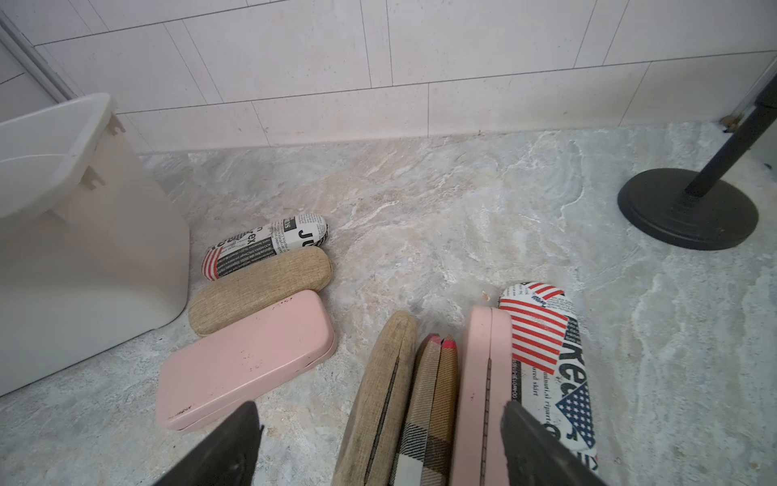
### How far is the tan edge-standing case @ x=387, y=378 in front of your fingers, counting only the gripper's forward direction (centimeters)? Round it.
8 cm.

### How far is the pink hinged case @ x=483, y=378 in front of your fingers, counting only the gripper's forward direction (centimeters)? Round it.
7 cm.

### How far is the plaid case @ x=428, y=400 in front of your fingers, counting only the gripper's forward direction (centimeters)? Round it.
6 cm.

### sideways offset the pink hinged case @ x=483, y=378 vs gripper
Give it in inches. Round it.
3 in right.

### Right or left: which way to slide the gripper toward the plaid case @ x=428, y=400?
Right.

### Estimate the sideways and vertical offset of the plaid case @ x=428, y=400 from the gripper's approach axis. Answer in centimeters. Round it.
4 cm right / 8 cm down.

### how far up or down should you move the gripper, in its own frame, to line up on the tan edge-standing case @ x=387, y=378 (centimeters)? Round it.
8 cm down.

